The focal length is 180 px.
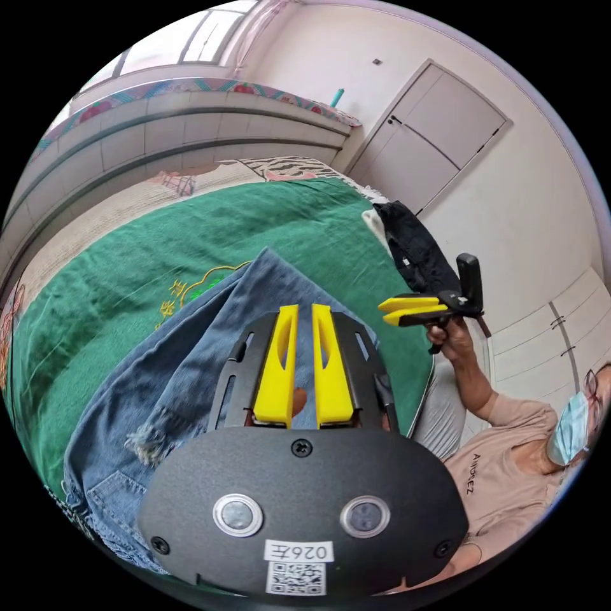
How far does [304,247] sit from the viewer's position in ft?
1.82

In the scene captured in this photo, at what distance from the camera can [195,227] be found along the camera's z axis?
41.0 cm

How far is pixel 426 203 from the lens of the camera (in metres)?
2.27

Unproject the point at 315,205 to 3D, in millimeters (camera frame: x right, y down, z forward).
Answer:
(37, -463, 705)

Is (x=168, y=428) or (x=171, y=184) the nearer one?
(x=168, y=428)

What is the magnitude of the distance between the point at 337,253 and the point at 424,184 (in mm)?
2930

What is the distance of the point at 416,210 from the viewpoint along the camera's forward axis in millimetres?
2452

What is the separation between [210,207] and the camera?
1.498 ft

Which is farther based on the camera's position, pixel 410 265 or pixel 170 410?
pixel 410 265

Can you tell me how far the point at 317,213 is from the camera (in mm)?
688

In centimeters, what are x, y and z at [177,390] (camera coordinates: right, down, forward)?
(-22.5, 13.7, 24.4)

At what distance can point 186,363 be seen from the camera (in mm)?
272

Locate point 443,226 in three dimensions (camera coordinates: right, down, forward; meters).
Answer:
(2.224, -1.377, 2.205)

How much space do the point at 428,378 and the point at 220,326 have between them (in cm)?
68.5

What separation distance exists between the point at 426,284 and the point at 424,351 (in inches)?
14.05

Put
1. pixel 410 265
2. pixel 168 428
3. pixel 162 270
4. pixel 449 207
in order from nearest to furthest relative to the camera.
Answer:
pixel 168 428, pixel 162 270, pixel 410 265, pixel 449 207

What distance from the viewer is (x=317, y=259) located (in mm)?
551

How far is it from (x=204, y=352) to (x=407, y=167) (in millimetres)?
3413

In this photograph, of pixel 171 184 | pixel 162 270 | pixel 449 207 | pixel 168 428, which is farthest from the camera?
pixel 449 207

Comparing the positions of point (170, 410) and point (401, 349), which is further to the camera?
point (401, 349)

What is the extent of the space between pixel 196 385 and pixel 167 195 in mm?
635

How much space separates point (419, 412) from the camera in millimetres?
470

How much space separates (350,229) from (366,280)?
0.28 metres
